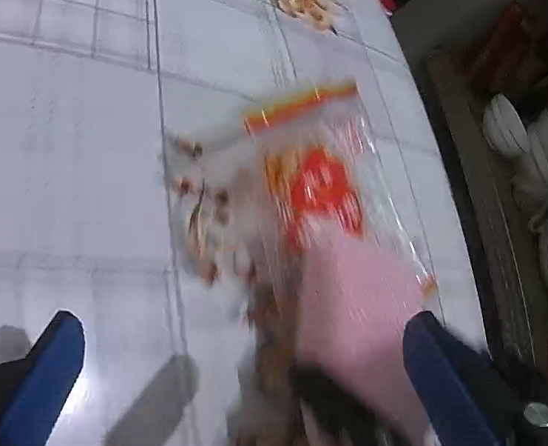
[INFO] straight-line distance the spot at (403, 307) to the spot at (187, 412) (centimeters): 10.6
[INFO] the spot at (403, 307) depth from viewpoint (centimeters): 20.2
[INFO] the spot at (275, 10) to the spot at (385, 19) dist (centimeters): 18.4
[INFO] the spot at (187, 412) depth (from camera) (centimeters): 16.7
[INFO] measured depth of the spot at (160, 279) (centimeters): 18.0
